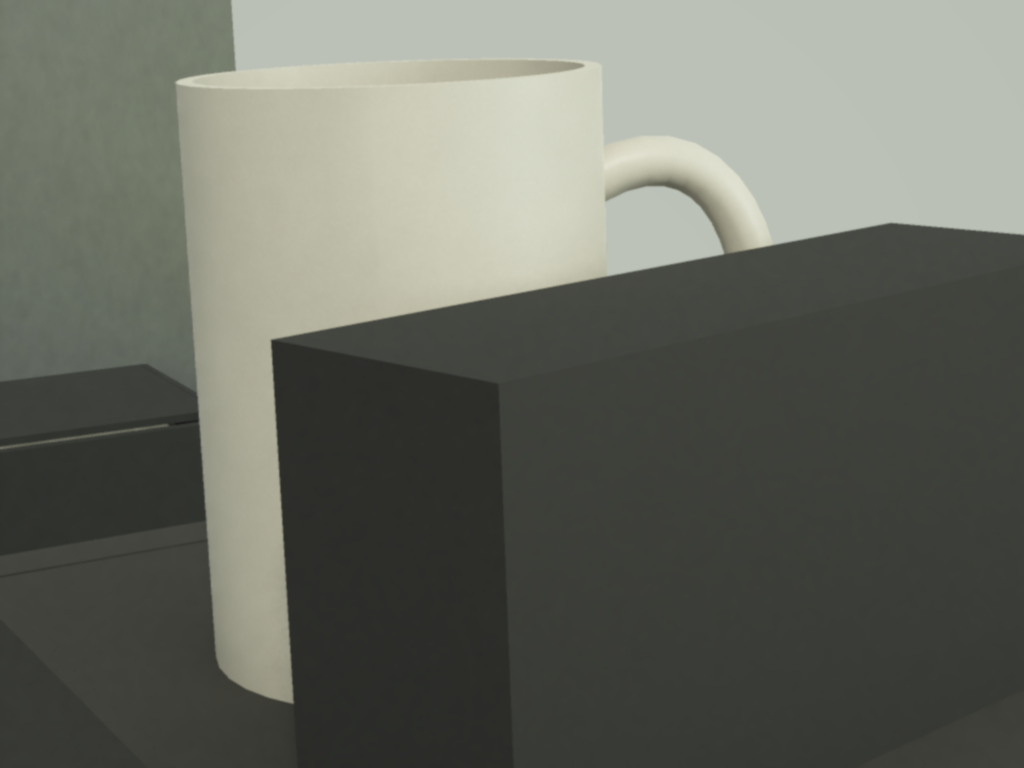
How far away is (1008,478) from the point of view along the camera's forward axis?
367mm

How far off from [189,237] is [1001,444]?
15.5 centimetres

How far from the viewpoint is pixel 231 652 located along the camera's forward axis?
15.69 inches

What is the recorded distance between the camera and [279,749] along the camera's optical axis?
0.365 m

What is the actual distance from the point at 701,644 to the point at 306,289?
0.100 meters

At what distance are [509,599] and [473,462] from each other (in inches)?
0.78

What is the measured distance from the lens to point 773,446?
32.2 centimetres

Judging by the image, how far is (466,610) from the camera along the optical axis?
0.294 m

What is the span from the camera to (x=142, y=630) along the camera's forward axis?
43.2 cm

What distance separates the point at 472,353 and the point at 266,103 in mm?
84

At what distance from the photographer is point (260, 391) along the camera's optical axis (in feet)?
1.233

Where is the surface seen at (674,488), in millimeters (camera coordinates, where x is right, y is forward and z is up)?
(24, 307, -16)

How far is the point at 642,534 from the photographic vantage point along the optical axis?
0.304 metres

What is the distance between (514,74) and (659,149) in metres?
0.040

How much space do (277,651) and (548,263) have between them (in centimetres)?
8.9

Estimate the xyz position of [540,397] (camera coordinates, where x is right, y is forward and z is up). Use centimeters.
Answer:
(0.4, 28.6, -0.2)

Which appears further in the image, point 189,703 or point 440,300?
point 189,703

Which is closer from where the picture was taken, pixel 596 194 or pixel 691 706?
pixel 691 706

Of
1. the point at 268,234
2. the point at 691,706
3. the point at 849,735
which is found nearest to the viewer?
the point at 691,706

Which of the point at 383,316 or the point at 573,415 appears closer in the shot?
the point at 573,415

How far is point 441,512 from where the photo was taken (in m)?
0.294

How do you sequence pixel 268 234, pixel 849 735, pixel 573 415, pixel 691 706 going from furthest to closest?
pixel 268 234 → pixel 849 735 → pixel 691 706 → pixel 573 415

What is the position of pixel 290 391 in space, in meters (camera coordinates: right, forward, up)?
(-0.034, 0.317, -0.001)
